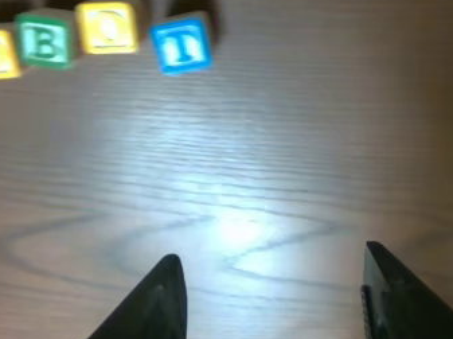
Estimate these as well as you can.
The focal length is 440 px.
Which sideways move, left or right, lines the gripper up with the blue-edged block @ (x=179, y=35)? left
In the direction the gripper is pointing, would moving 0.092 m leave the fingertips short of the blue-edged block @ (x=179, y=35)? yes
